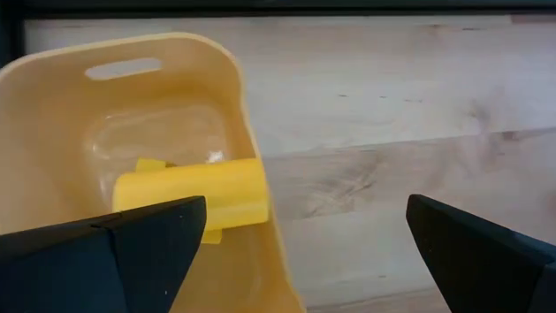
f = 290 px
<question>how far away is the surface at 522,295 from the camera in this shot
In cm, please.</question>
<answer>6.1 centimetres</answer>
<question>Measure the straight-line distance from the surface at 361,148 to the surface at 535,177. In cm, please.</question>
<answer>14.8 centimetres</answer>
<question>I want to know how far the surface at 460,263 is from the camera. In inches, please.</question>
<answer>3.1 inches</answer>
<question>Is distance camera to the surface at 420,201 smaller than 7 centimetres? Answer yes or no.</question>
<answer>no</answer>
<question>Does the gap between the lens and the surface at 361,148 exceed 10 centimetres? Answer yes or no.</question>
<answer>yes</answer>
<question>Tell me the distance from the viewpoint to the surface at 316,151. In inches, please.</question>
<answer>7.5 inches</answer>
